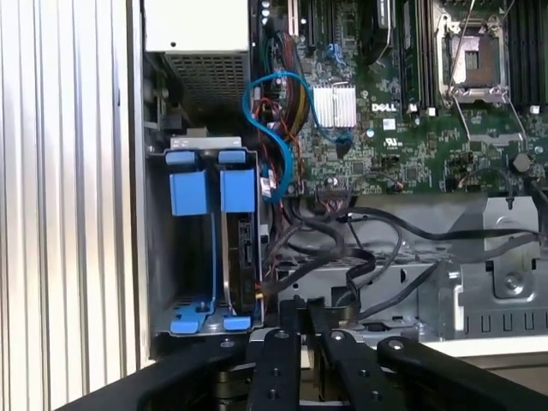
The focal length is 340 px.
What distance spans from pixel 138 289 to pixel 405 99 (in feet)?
1.037

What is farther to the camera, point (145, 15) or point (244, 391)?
point (145, 15)

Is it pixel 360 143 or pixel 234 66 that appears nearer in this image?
pixel 234 66

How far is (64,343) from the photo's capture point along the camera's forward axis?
0.350 m

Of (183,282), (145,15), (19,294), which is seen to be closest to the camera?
(145,15)

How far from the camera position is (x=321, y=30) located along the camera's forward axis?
357 millimetres

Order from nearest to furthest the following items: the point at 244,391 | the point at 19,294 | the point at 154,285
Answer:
the point at 244,391 → the point at 154,285 → the point at 19,294

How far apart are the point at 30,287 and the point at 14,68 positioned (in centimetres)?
23.0

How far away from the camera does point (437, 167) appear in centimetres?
36.7

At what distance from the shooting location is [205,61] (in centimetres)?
21.9

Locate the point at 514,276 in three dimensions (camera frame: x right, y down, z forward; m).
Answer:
(0.204, 0.056, 0.284)

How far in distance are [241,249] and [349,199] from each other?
17.8 cm

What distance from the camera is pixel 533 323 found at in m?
0.284

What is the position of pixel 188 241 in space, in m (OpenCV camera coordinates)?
(-0.083, 0.031, 0.334)

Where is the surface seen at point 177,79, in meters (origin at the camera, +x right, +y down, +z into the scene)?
(-0.069, -0.094, 0.242)

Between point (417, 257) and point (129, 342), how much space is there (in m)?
0.304

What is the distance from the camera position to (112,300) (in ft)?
1.167

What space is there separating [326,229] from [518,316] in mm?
181

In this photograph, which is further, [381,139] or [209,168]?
[381,139]

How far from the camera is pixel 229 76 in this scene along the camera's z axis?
0.241m

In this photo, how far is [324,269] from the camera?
276 mm

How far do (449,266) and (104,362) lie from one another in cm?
34.4

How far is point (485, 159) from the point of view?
0.370 meters
